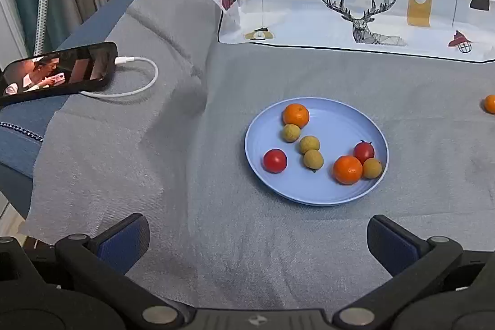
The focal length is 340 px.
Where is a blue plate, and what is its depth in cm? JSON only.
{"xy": [338, 125], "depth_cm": 49.4}
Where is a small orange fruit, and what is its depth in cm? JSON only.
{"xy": [494, 104], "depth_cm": 50.7}
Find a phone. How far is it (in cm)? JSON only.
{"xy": [75, 70], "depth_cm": 32.8}
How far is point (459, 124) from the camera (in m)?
0.499
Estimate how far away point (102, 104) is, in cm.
31.8
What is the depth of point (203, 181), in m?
0.432
